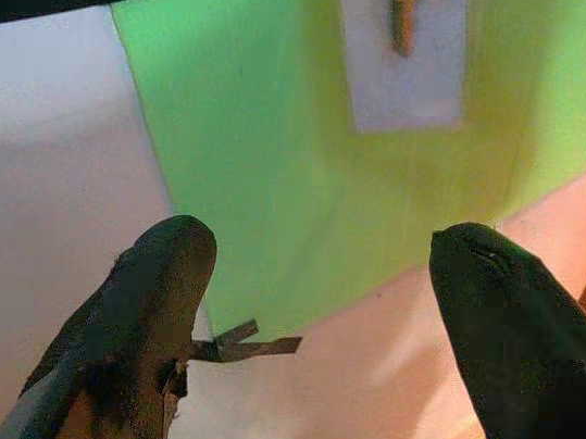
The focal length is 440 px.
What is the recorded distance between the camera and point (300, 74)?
21.0 cm

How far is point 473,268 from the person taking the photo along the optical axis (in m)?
0.084

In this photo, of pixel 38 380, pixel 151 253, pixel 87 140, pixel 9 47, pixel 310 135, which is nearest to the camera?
pixel 38 380

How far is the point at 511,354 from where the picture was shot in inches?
2.76

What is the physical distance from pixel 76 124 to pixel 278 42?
93mm

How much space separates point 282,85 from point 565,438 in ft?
0.590

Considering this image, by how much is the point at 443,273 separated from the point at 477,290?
0.054 ft

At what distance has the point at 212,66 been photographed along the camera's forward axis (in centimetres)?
18.8

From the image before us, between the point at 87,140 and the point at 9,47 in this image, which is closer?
the point at 9,47

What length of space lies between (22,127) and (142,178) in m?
0.053

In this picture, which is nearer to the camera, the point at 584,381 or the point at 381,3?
the point at 584,381

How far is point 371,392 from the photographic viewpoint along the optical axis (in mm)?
480

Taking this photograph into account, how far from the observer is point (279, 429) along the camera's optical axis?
1.359 feet

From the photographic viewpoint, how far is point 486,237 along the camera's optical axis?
0.087 metres

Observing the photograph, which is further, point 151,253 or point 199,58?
point 199,58

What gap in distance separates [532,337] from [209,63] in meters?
0.163

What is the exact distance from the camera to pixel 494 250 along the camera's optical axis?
8.2 cm

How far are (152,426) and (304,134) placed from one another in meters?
0.180

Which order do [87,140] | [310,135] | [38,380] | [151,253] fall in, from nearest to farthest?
[38,380], [151,253], [87,140], [310,135]

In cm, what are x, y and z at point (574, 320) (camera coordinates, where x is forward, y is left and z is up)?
(6.5, -4.1, -1.4)

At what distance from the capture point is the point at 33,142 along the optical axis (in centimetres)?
16.7

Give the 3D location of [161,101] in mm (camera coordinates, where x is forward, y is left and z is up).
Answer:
(185, 56, 50)

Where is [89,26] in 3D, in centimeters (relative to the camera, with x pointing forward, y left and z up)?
(15.6, 7.4, 7.0)
